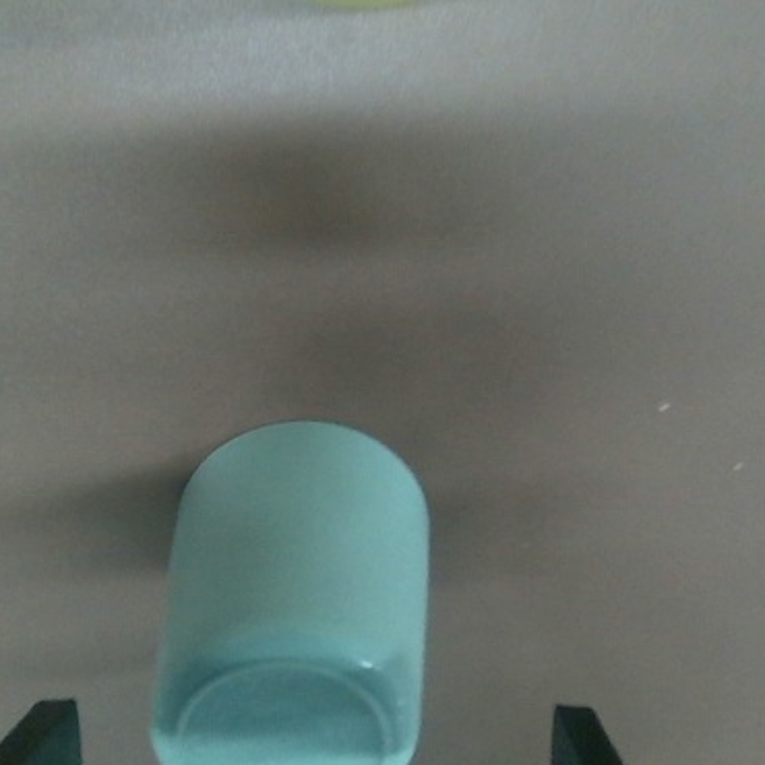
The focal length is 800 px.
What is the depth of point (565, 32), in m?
0.187
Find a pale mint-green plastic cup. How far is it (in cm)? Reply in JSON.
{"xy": [286, 710], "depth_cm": 15.6}
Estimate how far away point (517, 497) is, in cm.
23.7
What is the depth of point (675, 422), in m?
0.229
